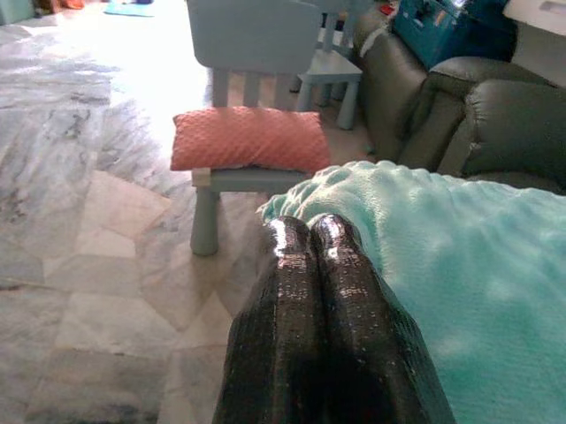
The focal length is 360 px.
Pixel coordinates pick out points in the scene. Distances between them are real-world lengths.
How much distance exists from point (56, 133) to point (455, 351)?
1.815 metres

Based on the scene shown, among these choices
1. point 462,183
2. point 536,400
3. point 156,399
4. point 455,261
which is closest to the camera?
point 536,400

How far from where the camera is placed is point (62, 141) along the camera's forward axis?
1504 mm

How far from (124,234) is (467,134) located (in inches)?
41.87

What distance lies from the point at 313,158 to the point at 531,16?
689 mm

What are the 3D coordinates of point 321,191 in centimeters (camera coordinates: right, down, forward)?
(1.4, -0.7, 14.2)

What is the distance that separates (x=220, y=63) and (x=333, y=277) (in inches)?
43.27

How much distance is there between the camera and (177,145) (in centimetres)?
96.7

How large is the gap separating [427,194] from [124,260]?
1.131 metres

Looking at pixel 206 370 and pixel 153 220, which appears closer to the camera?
pixel 206 370

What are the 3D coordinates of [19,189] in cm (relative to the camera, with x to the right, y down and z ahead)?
(-94.5, -6.8, 127.2)

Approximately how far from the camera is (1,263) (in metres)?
1.047

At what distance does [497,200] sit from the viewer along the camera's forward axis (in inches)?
6.14

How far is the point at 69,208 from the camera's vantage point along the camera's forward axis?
1.237 m

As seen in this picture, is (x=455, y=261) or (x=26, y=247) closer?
(x=455, y=261)

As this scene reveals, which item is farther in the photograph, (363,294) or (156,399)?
(156,399)

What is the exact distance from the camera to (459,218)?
13.2 centimetres

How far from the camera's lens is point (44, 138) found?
4.953 feet

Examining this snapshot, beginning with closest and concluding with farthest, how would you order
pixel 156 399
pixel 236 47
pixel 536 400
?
pixel 536 400 < pixel 156 399 < pixel 236 47

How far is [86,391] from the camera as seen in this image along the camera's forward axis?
0.841m

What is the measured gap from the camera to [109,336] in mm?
933

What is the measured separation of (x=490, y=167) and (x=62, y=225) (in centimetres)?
127.6

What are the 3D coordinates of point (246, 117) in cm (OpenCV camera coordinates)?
(-11.5, -26.7, 104.6)
